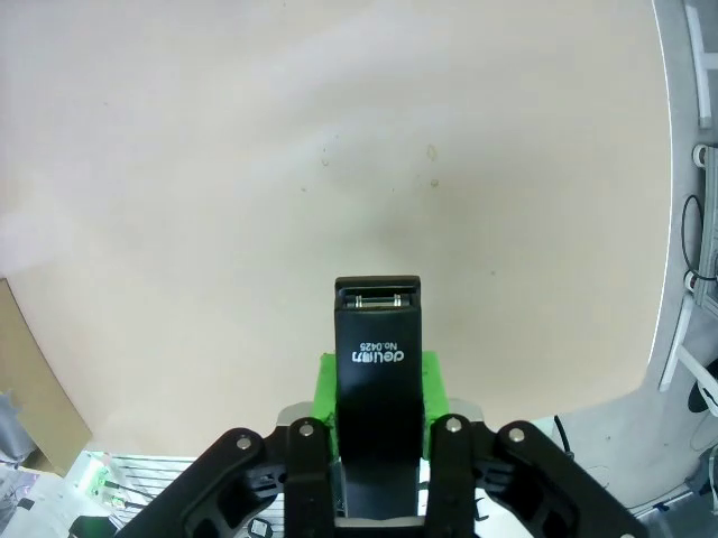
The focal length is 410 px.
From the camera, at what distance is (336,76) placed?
0.263 meters

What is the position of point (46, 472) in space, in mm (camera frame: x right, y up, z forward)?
(-399, -250, 359)

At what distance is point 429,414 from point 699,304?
5.296 feet

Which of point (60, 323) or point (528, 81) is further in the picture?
point (60, 323)

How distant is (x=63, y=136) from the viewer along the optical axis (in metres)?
0.279

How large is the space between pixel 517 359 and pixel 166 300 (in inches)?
12.96

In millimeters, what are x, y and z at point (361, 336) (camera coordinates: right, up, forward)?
(1, -19, 123)

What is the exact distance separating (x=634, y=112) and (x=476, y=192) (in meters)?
0.158

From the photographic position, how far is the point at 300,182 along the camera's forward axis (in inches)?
11.62

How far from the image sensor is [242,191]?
0.981 feet

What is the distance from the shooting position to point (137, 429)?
41.7 cm

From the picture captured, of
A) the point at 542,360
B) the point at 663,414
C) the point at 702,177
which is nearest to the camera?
the point at 542,360

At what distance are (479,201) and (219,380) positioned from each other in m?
0.292

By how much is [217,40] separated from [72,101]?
0.148 m

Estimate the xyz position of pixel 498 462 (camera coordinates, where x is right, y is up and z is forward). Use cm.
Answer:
(3.8, -5.1, 9.9)

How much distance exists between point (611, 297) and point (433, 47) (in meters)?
0.268

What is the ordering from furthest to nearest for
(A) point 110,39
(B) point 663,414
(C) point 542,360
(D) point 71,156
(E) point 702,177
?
(B) point 663,414 → (E) point 702,177 → (C) point 542,360 → (D) point 71,156 → (A) point 110,39

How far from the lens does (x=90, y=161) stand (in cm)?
28.9

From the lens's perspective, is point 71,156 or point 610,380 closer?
point 71,156

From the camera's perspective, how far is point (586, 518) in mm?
71

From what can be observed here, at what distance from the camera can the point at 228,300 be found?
0.338 metres

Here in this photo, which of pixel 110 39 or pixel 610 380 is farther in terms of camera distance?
pixel 610 380

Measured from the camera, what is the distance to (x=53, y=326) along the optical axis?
0.362m
